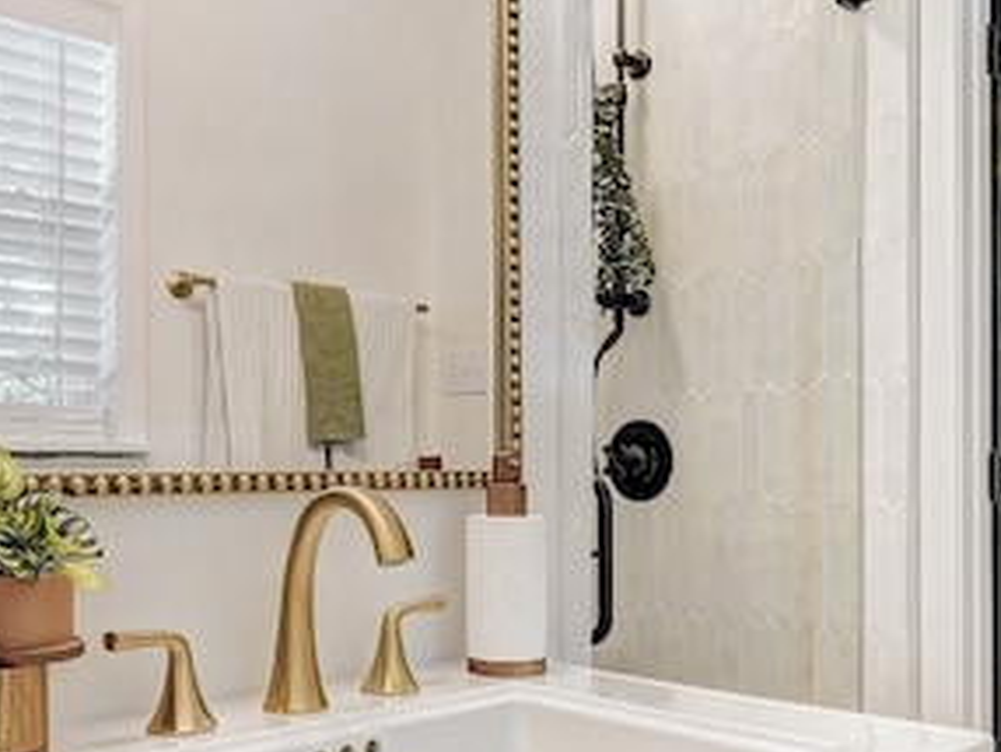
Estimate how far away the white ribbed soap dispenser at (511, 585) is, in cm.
127.5
